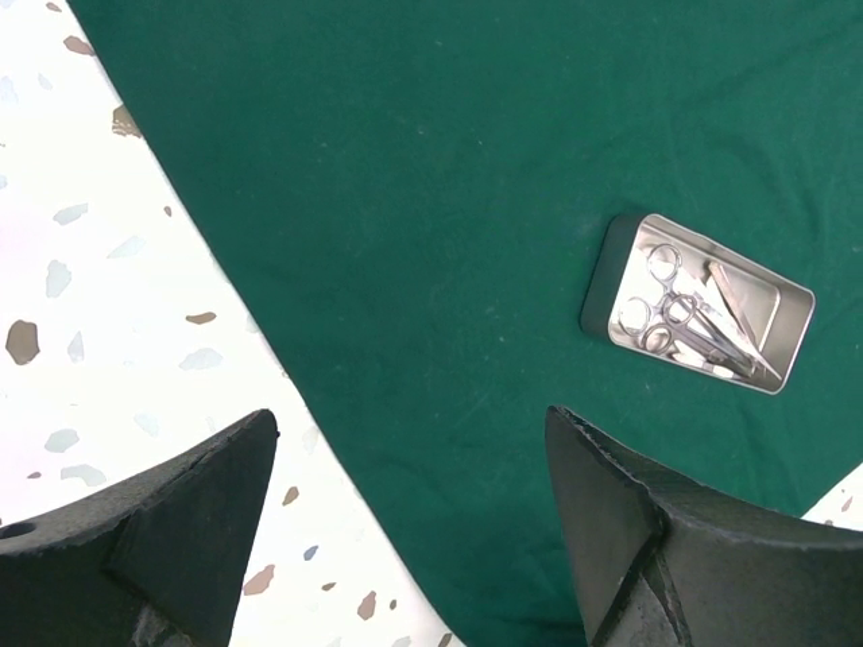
**Question:** Reading the photo left to right like a line of English text, do you come to the small shiny metal tray seen at (x=777, y=306) before or after the photo's centre?
**Answer:** after

**Question:** If a hook dragged the small shiny metal tray seen at (x=777, y=306) horizontally until it reached the nearer side edge of the picture, would it move right or left?
**Answer:** right

